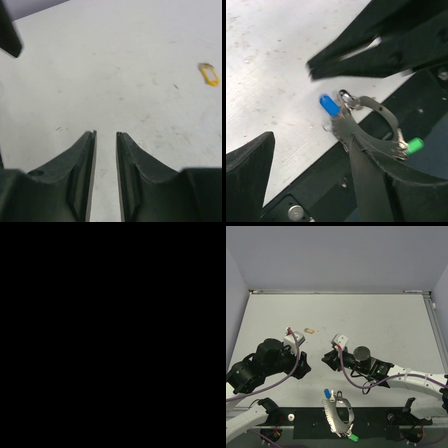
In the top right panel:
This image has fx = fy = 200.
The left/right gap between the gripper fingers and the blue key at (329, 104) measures 2.5 centimetres to the right.
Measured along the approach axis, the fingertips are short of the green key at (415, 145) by 14.2 centimetres.
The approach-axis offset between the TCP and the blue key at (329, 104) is 17.3 centimetres.
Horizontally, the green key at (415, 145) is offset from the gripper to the right.
